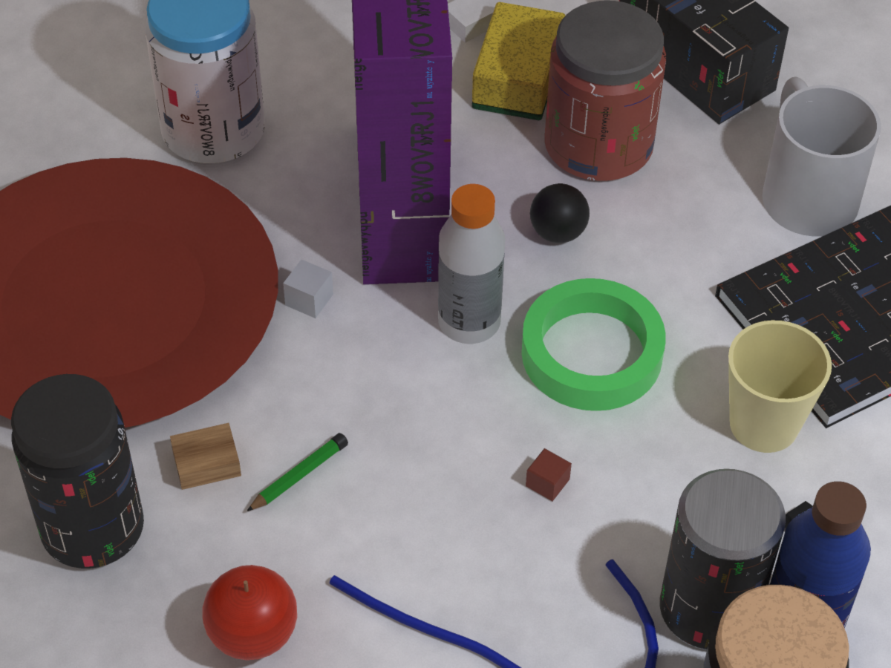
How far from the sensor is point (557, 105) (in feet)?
4.73

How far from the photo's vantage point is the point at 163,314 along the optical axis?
139.3cm

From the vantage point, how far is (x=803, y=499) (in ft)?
4.28

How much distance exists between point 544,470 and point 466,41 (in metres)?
0.45

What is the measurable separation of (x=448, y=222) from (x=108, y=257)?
0.924 ft

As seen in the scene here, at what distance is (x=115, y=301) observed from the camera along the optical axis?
140.0 cm

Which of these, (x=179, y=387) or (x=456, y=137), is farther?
(x=456, y=137)

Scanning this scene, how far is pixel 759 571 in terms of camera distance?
1158mm

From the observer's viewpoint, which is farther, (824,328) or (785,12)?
(785,12)

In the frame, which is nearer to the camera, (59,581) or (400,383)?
(59,581)

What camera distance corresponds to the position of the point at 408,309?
4.603 feet

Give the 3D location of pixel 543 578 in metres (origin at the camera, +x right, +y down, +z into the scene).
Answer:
(0.066, 0.164, 1.263)

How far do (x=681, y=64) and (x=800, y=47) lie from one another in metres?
0.12

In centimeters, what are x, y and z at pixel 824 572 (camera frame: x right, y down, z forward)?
(22.8, 14.4, 113.4)

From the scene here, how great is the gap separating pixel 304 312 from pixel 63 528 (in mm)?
269

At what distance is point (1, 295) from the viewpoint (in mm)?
1402

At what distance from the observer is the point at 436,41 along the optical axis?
48.94 inches
